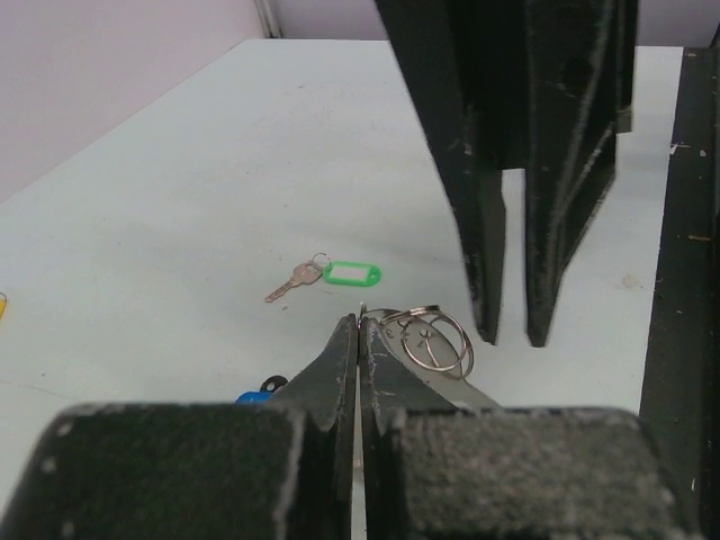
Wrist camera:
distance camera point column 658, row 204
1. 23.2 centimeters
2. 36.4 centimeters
2
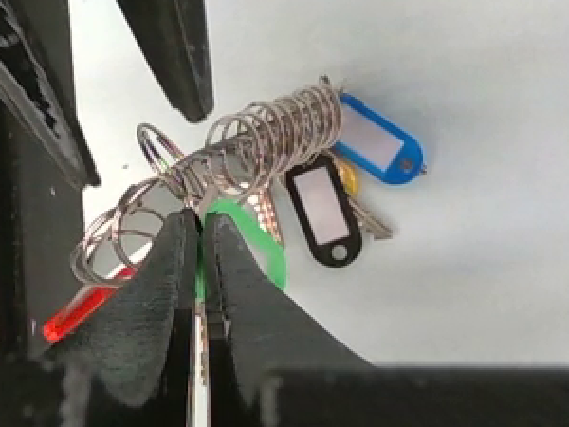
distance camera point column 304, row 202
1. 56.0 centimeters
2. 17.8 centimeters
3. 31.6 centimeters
3
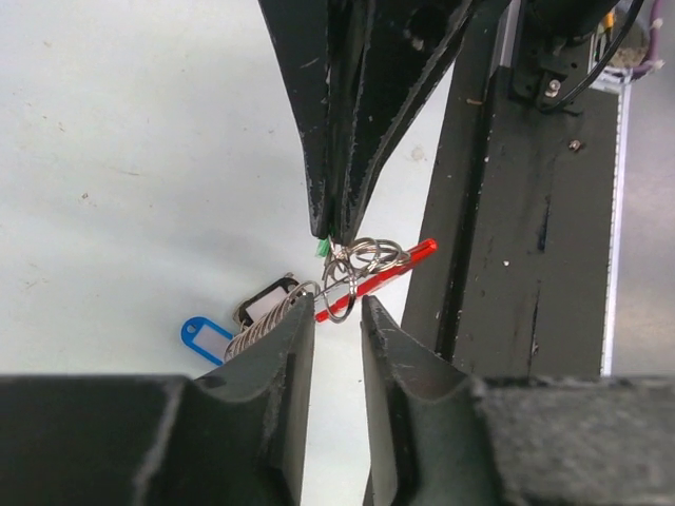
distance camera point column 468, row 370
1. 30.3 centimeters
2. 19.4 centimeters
1
